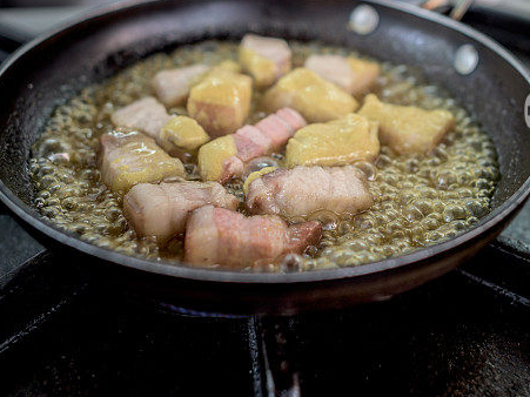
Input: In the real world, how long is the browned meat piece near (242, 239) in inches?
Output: Estimated 2.2 inches.
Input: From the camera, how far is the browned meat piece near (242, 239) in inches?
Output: Depth: 11.2 inches.
